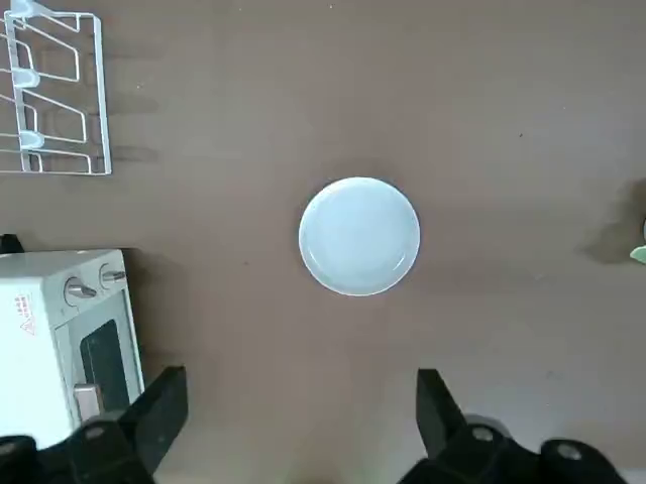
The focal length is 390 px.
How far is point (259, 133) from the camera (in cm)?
59.2
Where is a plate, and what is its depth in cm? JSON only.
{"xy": [359, 224], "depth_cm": 60.4}
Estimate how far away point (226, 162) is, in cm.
60.2
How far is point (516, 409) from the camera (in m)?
0.668
